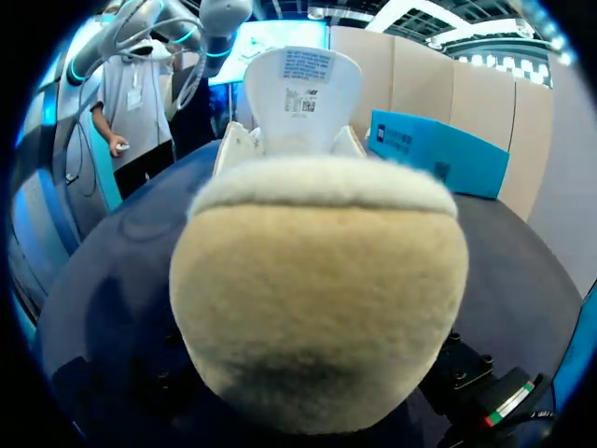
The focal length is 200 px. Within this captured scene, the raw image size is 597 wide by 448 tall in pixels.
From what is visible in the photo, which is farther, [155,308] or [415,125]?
[415,125]

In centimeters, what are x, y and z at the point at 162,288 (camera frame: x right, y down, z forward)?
(-13.5, 5.4, 13.4)

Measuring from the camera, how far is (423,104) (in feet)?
5.04

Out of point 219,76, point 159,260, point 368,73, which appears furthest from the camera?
point 368,73

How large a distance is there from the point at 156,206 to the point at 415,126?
0.52 m

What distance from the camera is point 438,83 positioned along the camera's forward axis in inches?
53.38

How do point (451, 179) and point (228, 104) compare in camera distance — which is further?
point (228, 104)

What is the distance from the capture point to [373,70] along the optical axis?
1.38 m

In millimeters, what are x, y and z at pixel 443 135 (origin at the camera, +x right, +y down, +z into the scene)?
(247, -176, 277)

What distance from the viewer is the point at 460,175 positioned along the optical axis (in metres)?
0.33

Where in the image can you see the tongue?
(303, 83)

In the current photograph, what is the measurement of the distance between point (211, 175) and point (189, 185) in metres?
0.06

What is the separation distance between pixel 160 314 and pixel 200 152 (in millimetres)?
642

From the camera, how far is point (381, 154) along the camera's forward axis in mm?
530

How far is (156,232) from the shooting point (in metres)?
0.20

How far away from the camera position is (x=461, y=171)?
318 mm

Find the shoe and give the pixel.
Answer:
(317, 280)

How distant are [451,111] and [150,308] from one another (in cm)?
268.0

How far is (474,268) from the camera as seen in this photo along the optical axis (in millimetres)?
165
